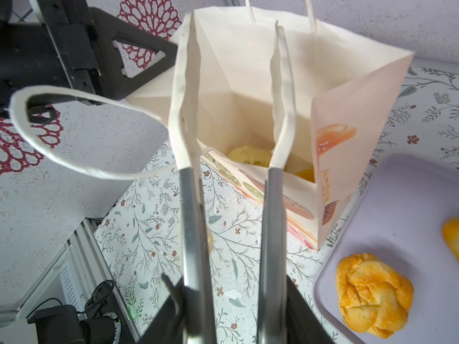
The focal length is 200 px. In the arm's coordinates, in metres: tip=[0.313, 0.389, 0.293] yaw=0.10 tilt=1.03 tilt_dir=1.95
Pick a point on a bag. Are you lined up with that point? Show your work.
Bag: at (335, 62)
Where the gripper would land if lowered vertically: (233, 286)
Gap right in the image ≈ 0.077 m
Gap up in the image ≈ 0.144 m
Image right, in the arm's axes = (cos(yaw), sin(yaw)) = (cos(0.10), sin(0.10)) = (0.995, 0.100)
Image up, in the arm's axes = (-sin(yaw), cos(yaw)) = (-0.100, 0.995)
Move = gap right × image right + gap up × image up = 0.077 × (0.995, 0.100) + 0.144 × (-0.100, 0.995) = (0.062, 0.151) m
Goal = tip + move = (0.313, 0.389) + (0.062, 0.151) = (0.375, 0.540) m
Distance to move = √(0.062² + 0.151²) = 0.163 m
Lined up (within 0.02 m)? 0.163 ≥ 0.02, so no
